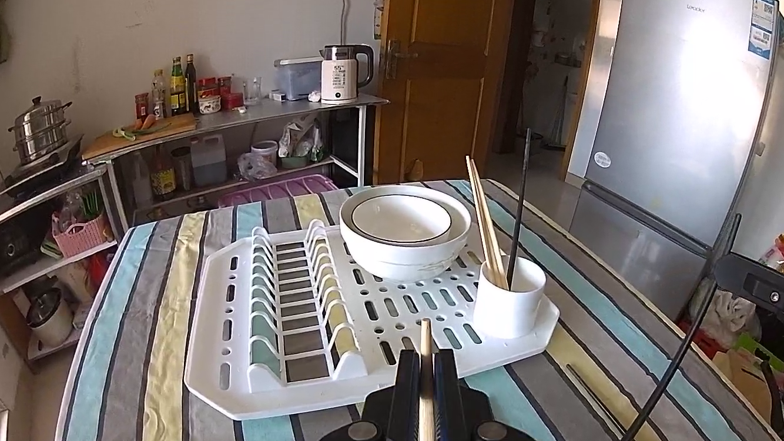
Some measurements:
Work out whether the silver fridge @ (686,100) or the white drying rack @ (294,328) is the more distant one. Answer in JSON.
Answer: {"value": "silver fridge"}
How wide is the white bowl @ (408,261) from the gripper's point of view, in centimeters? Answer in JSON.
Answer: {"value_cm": 14.4}
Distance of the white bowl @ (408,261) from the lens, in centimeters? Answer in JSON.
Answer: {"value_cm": 37.7}
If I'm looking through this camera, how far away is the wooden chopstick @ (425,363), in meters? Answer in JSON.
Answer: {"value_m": 0.120}
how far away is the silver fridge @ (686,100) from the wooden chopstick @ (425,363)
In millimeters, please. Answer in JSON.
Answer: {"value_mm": 1050}
